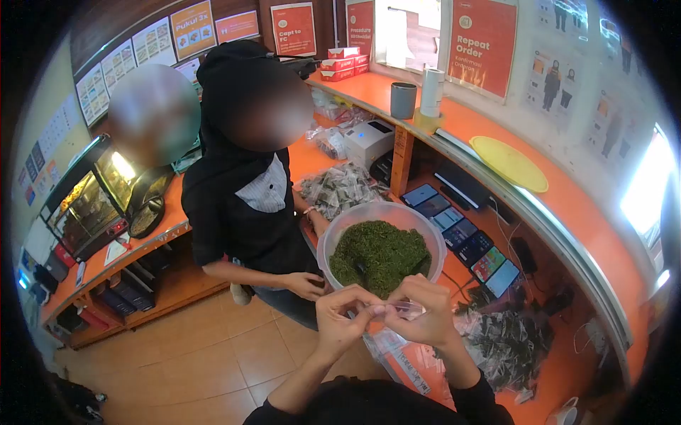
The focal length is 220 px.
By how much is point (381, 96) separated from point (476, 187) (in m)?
0.82

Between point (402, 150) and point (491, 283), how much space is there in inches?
21.01

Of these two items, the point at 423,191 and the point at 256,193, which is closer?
the point at 256,193

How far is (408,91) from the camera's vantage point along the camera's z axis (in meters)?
0.58

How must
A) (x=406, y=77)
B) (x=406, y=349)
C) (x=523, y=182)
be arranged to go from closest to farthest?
1. (x=523, y=182)
2. (x=406, y=349)
3. (x=406, y=77)

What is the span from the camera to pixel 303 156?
147.5 centimetres

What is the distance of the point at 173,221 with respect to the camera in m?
0.97

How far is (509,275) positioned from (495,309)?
0.520 ft

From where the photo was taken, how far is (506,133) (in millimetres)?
1234

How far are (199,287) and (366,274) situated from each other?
156.1 centimetres

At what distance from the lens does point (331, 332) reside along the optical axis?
258 mm

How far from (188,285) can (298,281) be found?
55.31 inches

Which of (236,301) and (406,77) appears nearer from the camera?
(236,301)

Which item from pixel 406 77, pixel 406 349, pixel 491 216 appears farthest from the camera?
pixel 406 77

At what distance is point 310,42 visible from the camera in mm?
1217

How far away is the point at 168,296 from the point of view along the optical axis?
4.382 ft

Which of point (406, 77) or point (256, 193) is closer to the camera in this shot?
point (256, 193)

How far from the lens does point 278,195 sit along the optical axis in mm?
552

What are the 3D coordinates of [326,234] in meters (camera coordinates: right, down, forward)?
(-0.038, 0.031, 0.462)

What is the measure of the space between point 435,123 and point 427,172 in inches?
13.07

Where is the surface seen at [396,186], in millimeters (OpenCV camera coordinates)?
(200, -129, 812)

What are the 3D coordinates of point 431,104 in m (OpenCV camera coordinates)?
(0.251, -0.332, 0.527)

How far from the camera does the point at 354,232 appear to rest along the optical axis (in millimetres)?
540
